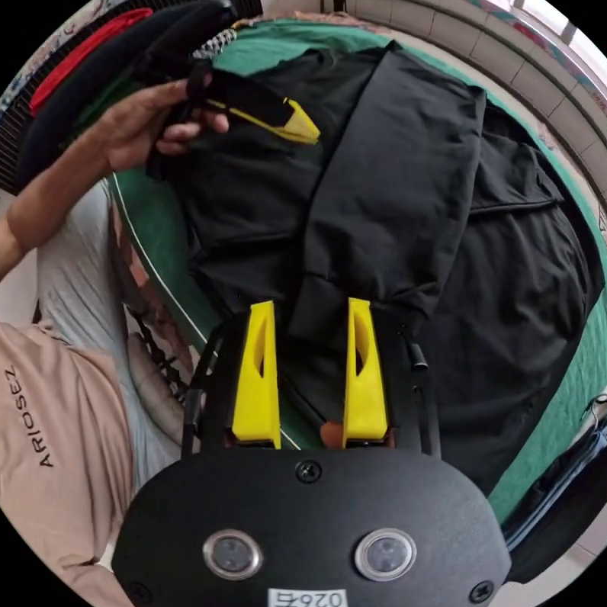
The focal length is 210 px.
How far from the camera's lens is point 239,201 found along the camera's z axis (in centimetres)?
24.4

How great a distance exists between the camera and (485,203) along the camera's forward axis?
0.712ft

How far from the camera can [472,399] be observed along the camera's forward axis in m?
0.211

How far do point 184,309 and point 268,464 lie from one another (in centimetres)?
30.6

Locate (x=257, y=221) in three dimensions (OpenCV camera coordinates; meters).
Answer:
(-0.056, -0.098, 0.246)

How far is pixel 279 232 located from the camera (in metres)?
0.240

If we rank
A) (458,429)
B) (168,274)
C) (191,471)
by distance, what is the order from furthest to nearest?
(168,274) > (458,429) > (191,471)

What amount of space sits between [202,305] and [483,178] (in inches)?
17.88

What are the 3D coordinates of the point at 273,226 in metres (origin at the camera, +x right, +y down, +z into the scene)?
(-0.036, -0.090, 0.242)

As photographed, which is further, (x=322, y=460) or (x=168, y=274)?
(x=168, y=274)

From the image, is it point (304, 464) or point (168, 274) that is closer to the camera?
point (304, 464)

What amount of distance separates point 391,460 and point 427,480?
0.038 ft

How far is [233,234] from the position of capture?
9.73 inches

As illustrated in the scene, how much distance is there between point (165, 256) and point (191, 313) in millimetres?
111

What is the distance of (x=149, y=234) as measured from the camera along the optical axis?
32.3 centimetres

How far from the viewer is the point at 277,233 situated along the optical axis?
0.241 metres

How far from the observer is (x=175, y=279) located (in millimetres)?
304

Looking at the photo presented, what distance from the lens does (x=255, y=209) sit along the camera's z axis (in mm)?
244

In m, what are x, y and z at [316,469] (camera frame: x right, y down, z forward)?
(0.003, 0.043, 0.046)

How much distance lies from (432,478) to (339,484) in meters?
0.025

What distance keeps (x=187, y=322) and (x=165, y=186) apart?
27.2 cm

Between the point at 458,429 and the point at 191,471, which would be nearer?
the point at 191,471

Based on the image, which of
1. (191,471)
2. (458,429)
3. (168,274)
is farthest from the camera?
(168,274)
